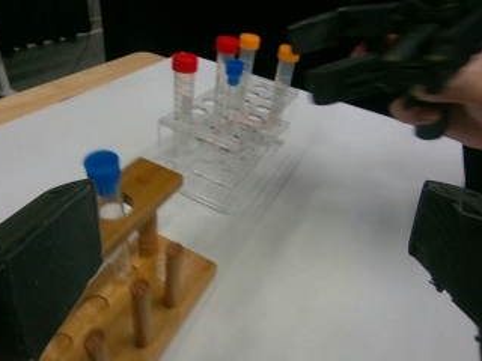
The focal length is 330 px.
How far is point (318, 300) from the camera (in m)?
0.247
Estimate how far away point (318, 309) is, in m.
0.241
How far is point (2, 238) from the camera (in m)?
0.059
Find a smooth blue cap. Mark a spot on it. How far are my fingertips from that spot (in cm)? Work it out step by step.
Where the fingertips would meet: pixel (252, 202), depth ≈ 11.4 cm
Smooth blue cap: pixel (101, 161), depth ≈ 15.4 cm
Ahead = object depth - fingertip depth = 15.4 - 11.4 = 4.0 cm
Right of the fingertips ≈ -6.7 cm
Down from the fingertips ≈ -1.7 cm
Distance = sqrt(ahead^2 + right^2 + down^2) = sqrt(4.0^2 + (-6.7)^2 + (-1.7)^2) = 8.0 cm
